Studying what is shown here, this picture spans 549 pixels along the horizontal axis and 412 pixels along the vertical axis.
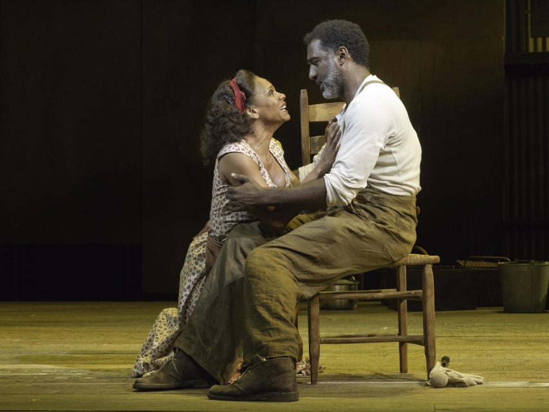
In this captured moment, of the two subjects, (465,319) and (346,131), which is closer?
(346,131)

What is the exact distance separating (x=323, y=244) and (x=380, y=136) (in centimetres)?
43

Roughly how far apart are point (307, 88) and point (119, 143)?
1750 mm

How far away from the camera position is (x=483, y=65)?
13017 millimetres

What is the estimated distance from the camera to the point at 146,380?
5.76 metres

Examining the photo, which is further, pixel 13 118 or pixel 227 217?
pixel 13 118

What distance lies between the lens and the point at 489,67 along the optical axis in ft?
42.7

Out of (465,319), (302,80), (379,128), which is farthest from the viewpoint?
(302,80)

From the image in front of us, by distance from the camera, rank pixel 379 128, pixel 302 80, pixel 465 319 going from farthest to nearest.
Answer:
1. pixel 302 80
2. pixel 465 319
3. pixel 379 128

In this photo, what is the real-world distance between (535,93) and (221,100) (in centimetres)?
793

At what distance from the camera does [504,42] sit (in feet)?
45.5

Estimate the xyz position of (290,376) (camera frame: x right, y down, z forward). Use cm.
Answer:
(5, 57, 527)

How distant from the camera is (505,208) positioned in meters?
14.1

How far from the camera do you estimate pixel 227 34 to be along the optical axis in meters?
13.5

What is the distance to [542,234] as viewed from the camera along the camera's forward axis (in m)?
14.0

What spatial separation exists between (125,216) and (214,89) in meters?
1.35

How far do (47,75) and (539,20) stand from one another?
419 cm

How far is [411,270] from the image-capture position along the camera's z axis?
1148cm

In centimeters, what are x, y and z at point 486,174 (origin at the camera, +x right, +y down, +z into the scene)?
(175, -26, 1306)

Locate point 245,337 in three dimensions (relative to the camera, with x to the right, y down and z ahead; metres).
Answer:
(-0.10, 0.44, 5.36)

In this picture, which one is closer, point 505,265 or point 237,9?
point 505,265

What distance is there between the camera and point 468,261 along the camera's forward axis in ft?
39.4

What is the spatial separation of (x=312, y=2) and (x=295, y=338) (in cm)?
803
